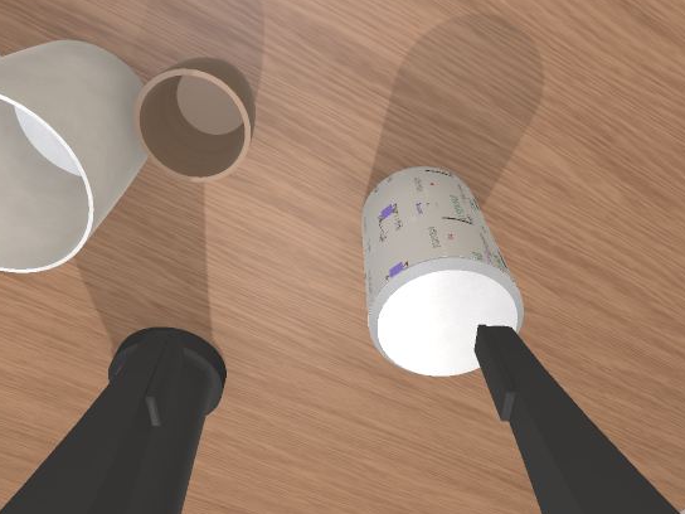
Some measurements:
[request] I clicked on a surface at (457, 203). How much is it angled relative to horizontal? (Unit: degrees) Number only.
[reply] 90
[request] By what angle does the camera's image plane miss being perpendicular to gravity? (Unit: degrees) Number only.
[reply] 33
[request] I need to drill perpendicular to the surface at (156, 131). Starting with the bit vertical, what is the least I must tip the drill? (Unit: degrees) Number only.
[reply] 86
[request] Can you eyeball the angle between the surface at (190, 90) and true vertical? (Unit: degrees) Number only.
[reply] 90
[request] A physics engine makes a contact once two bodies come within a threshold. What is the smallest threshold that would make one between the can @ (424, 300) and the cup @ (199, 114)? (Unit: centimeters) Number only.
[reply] 8.1
